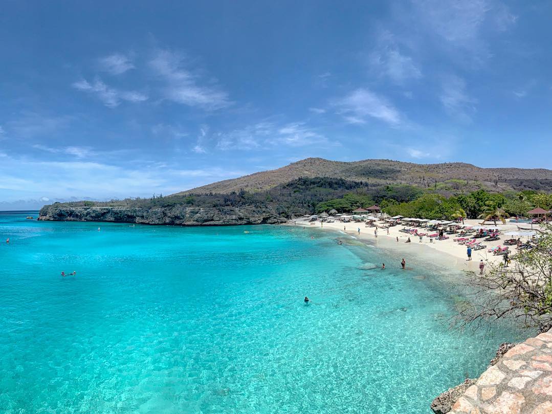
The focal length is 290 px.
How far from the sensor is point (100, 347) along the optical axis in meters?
13.5

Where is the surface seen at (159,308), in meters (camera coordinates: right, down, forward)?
(-7.37, 6.43, 18.39)

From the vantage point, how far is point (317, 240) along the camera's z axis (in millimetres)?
49233

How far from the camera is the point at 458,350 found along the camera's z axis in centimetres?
1210

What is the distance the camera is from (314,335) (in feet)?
46.5

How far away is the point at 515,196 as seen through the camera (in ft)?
240

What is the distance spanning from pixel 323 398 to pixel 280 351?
3.30m

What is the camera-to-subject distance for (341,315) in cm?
1628

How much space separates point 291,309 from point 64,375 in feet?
36.7

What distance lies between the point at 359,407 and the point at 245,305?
1036cm

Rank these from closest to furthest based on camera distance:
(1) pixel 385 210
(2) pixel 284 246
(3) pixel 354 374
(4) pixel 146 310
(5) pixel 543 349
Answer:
1. (5) pixel 543 349
2. (3) pixel 354 374
3. (4) pixel 146 310
4. (2) pixel 284 246
5. (1) pixel 385 210

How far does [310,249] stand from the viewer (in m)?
39.4

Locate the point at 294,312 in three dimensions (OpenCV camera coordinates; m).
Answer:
(1.12, 6.25, 17.16)

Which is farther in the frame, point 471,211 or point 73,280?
point 471,211

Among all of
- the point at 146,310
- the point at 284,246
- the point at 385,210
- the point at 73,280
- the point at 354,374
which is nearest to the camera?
the point at 354,374

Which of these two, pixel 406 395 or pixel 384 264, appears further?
pixel 384 264

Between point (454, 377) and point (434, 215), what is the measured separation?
50326mm

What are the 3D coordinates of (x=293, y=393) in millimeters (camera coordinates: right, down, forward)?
(621, 6462, 10059)

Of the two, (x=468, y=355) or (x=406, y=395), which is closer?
(x=406, y=395)

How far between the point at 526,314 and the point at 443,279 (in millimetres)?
16271

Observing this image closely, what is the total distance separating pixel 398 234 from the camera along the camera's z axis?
48347 mm

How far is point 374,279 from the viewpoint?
912 inches

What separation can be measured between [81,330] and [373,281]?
63.2ft
